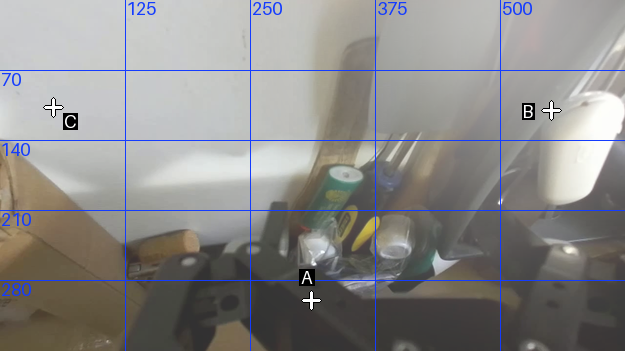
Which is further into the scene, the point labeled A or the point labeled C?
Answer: The point labeled C
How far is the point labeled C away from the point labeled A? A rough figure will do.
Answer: Around 0.17 metres
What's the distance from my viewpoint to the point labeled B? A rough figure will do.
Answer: Around 0.14 metres
